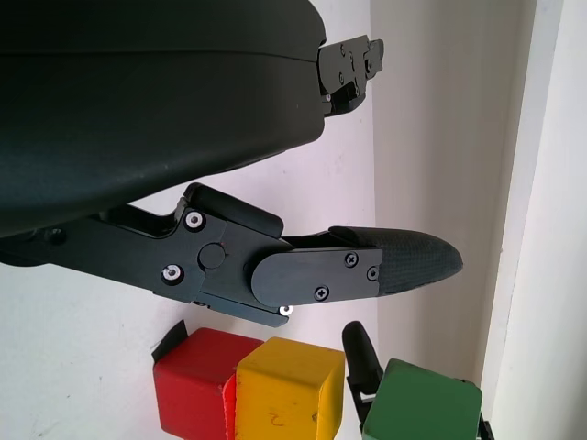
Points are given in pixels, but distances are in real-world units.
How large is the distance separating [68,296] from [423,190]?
0.49m

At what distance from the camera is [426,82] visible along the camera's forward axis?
482mm

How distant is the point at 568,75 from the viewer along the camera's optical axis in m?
0.44

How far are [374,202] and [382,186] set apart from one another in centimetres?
3.0

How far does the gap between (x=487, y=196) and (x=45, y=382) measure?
54.2 centimetres

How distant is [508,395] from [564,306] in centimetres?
22.7

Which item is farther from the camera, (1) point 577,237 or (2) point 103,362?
(1) point 577,237

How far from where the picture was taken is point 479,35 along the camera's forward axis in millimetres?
440

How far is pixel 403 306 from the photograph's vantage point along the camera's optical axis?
640mm

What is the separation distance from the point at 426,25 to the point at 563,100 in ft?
0.66

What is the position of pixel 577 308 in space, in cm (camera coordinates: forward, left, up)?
(58.9, -47.1, -15.2)

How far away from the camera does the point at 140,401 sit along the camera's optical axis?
19.0cm

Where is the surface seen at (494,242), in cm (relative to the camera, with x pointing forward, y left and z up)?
(53.8, -30.5, -3.9)

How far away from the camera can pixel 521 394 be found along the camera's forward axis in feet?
2.27

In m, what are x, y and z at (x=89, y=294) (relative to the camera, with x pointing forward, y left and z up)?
(0.160, 0.091, -0.035)

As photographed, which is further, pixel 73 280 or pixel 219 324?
pixel 219 324

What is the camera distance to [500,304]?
56.4 centimetres

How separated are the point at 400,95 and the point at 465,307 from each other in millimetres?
366

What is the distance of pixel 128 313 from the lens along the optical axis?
0.18 m

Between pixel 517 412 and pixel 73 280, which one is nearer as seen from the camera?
pixel 73 280

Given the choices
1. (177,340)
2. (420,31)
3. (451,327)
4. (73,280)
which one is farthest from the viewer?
(451,327)

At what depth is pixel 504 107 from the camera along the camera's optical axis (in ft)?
1.52

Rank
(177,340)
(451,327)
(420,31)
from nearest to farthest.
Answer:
1. (177,340)
2. (420,31)
3. (451,327)
